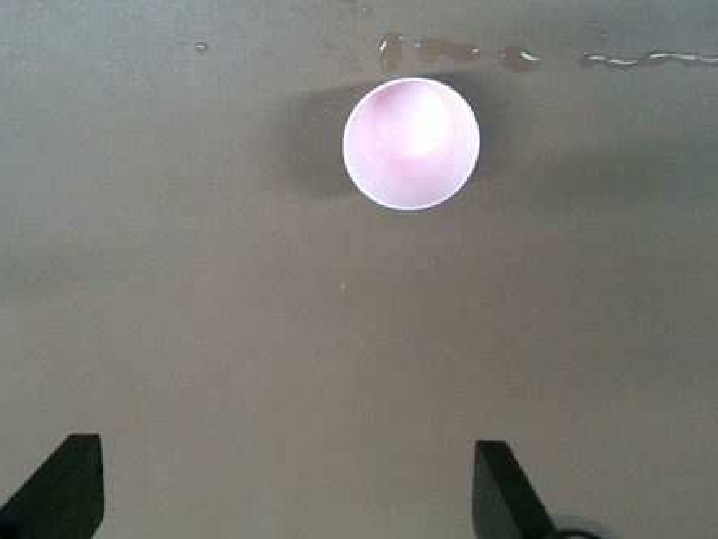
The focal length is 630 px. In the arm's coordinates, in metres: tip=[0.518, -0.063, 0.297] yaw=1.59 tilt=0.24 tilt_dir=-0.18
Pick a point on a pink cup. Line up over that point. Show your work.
Pink cup: pixel (412, 132)
Where the gripper would land: (334, 187)
Error right in the image ~ 0.055 m
Error up in the image ~ 0.040 m
Image right, in the arm's axes = (cos(yaw), sin(yaw)) = (cos(1.59), sin(1.59)) = (-0.019, 1.000)
Image up, in the arm's axes = (-sin(yaw), cos(yaw)) = (-1.000, -0.019)
Move = error right * image right + error up * image up = 0.055 * (-0.019, 1.000) + 0.040 * (-1.000, -0.019) = (-0.041, 0.054) m
New position = tip + move = (0.518, -0.063) + (-0.041, 0.054) = (0.477, -0.009) m
Distance to move = sqrt((-0.041)**2 + 0.054**2) = 0.068 m
Lined up to begin with (within 0.02 m)? 0.068 >= 0.02, so no
